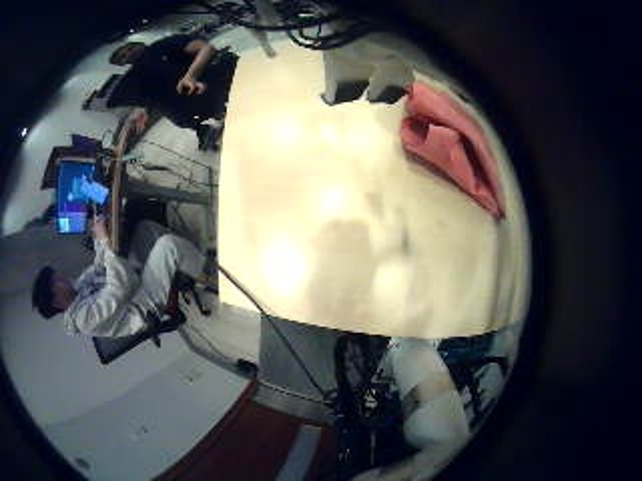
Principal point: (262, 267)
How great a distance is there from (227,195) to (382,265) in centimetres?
29.8

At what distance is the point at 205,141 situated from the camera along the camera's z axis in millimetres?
1107

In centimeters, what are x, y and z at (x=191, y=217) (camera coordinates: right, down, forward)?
(-71.4, -49.8, 138.5)

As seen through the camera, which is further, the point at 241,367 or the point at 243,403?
the point at 241,367

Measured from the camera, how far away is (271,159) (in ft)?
0.75

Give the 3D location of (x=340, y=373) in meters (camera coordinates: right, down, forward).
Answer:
(0.123, 0.171, 0.190)

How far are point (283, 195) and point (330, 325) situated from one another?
23.2 cm

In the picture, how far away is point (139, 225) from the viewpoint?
0.86m

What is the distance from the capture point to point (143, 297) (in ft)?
2.33

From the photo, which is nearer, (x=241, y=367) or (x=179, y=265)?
(x=179, y=265)

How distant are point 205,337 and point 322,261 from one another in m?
1.75

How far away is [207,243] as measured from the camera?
1.33 metres

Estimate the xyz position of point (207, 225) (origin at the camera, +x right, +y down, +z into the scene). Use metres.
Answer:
(-0.502, -0.378, 1.300)

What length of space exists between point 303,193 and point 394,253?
0.16m

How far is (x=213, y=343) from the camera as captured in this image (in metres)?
1.53

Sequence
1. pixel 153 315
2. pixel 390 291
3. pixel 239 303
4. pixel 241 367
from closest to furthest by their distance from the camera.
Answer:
pixel 390 291 < pixel 239 303 < pixel 153 315 < pixel 241 367

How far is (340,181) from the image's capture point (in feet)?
0.62

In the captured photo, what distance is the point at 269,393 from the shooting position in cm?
118.2

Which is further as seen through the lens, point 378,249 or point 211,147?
point 211,147

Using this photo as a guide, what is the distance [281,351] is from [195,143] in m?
1.94

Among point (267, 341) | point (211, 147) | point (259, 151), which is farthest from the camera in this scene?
point (211, 147)

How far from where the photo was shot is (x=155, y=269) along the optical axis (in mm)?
718

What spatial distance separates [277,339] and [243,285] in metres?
0.27
